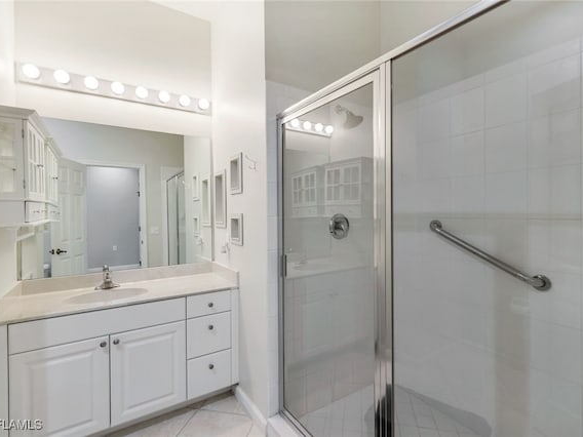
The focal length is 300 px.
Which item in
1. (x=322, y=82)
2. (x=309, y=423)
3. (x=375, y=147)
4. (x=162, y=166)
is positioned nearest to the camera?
(x=375, y=147)

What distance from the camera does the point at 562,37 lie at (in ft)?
4.12

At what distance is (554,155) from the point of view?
127 centimetres

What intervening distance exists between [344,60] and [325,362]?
200cm

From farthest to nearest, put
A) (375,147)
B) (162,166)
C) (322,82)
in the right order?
(162,166)
(322,82)
(375,147)

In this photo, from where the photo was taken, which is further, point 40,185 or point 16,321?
point 40,185

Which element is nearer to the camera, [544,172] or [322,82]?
[544,172]

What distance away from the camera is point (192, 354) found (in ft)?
6.31

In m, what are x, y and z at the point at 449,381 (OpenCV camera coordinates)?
(0.89, 0.92, 1.67)

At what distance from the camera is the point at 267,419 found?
5.74 ft

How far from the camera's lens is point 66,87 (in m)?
2.08

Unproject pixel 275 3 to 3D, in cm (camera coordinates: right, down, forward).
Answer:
(-9, -127, 177)

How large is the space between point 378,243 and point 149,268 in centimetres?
184

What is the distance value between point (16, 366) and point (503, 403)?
2415 millimetres

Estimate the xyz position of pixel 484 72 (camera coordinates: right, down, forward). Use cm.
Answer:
(101, -76, 153)

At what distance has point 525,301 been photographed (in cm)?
142

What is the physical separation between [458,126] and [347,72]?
0.94m

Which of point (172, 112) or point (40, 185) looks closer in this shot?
point (40, 185)

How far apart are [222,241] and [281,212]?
798mm

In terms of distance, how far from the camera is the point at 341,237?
1.54 m

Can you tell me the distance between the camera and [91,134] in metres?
2.17

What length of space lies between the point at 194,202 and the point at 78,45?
4.37 ft

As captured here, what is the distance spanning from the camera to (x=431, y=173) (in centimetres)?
165
